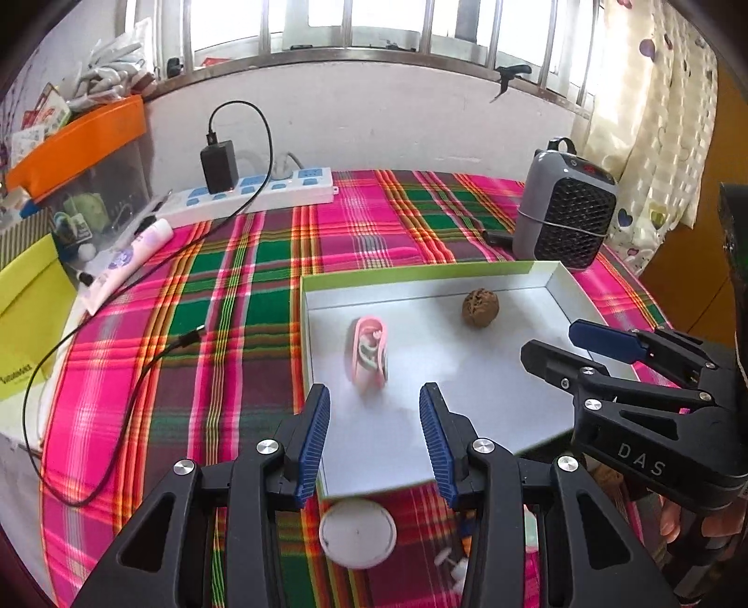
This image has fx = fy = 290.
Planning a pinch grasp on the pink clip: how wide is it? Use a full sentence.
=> For the pink clip, the width is 22 millimeters.
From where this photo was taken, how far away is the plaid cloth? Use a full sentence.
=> Looking through the camera, the plaid cloth is about 173 millimeters away.
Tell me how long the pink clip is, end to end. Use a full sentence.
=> In real life, the pink clip is about 47 millimeters long.
